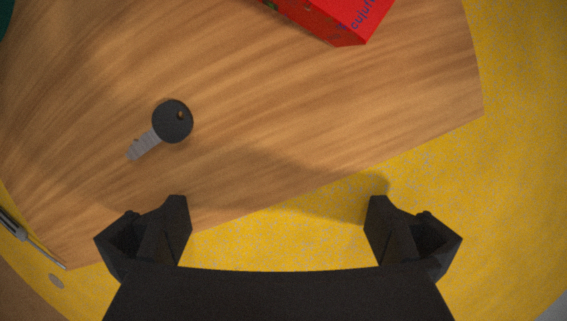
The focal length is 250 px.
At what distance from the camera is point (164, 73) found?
0.095 metres

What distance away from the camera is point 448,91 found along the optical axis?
0.100 m

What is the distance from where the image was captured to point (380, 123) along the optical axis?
0.107m

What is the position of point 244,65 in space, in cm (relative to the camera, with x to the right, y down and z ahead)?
(-1.6, -3.8, 9.6)

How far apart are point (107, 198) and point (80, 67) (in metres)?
0.074

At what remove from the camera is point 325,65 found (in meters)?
0.096

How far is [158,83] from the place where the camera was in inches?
3.81

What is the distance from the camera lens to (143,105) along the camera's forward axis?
0.100 m

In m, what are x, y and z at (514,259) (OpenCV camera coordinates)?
(0.230, 0.098, 0.162)

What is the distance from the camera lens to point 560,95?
9.8 cm

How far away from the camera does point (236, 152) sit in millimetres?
111
